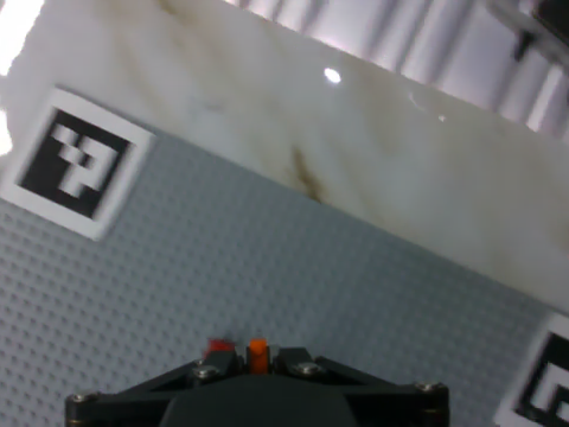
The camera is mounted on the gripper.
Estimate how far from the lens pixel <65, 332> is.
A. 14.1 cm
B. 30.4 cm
B

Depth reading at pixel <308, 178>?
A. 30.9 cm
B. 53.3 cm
A

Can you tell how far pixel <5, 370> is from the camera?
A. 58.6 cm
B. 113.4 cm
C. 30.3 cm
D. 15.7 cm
C

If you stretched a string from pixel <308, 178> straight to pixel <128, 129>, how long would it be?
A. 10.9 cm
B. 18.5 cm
A

